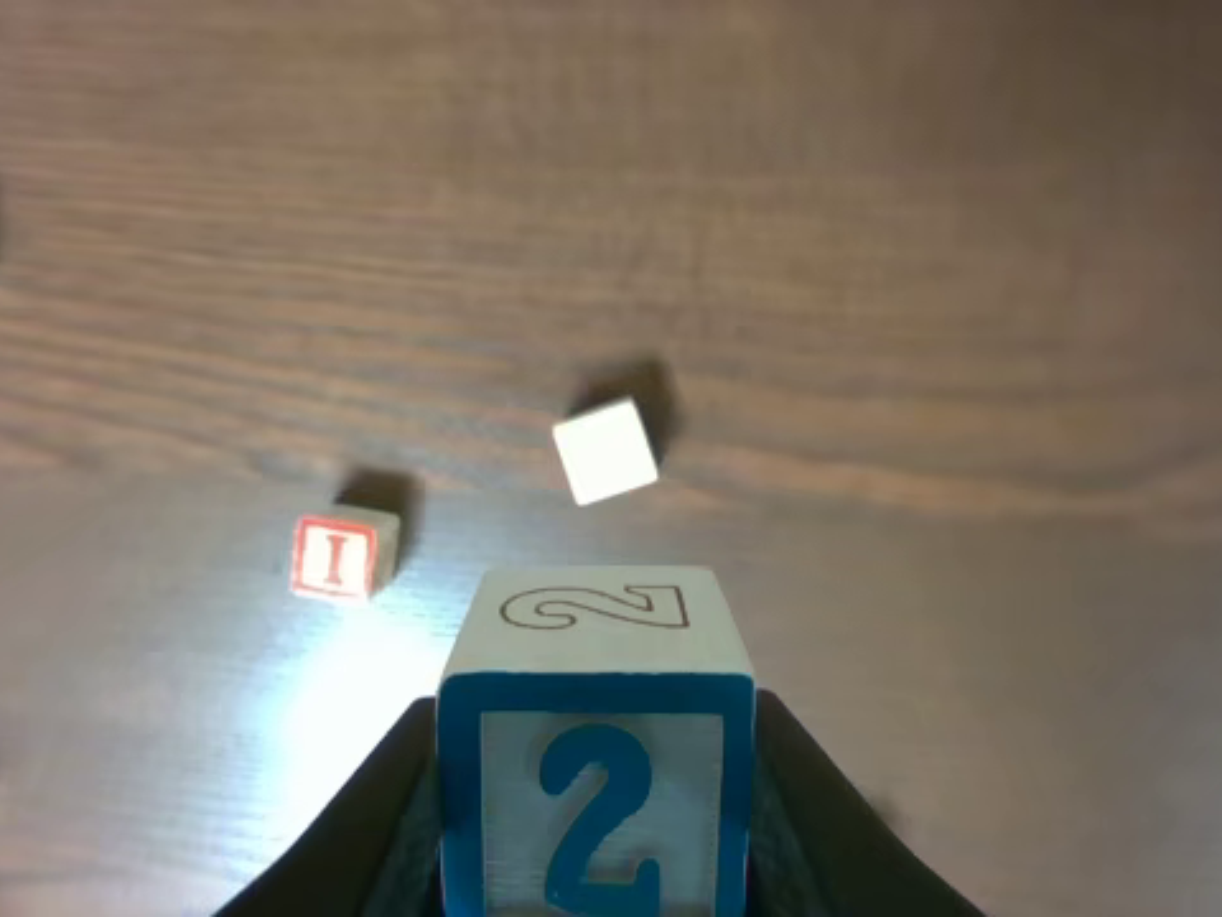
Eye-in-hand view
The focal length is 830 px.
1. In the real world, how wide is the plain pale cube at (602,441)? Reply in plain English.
For the plain pale cube at (602,441), the width is 3.1 cm.
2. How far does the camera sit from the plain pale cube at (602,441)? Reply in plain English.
From the lens, the plain pale cube at (602,441) is about 29.3 cm away.
